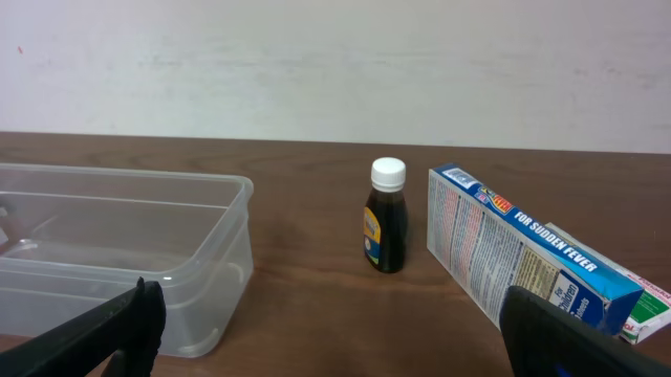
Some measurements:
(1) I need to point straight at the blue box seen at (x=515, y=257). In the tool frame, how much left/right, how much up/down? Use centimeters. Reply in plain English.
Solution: The alignment correction needed for the blue box seen at (x=515, y=257) in the gripper frame is 12.7 cm to the right and 7.1 cm down.
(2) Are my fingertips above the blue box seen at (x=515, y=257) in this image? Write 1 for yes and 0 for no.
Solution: 0.
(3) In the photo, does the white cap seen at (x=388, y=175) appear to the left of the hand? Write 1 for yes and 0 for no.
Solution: 0
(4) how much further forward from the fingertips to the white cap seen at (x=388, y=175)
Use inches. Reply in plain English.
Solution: Only counting the approach direction, the white cap seen at (x=388, y=175) is forward of the fingertip plane by 7.7 in.
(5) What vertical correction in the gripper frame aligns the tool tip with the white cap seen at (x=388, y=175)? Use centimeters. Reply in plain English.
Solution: The TCP, moving up or down in the gripper's own frame to center on the white cap seen at (x=388, y=175), needs to go 4.0 cm down.
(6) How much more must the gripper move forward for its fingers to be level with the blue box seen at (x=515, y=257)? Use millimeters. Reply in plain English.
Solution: Depth-wise, along the approach, the blue box seen at (x=515, y=257) lies in front of the fingers by 123 mm.
